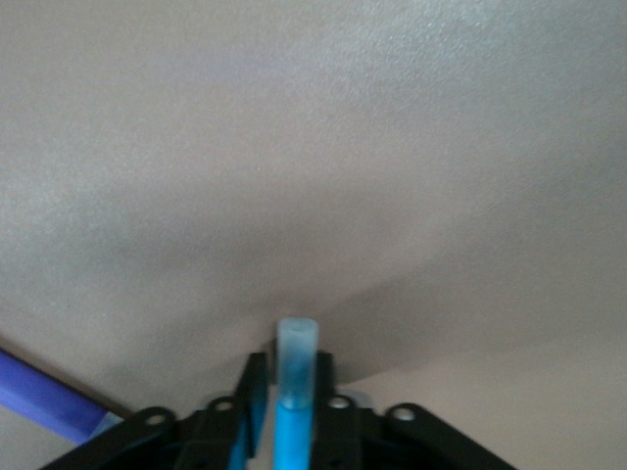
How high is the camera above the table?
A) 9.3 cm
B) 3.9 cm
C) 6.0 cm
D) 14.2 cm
D) 14.2 cm

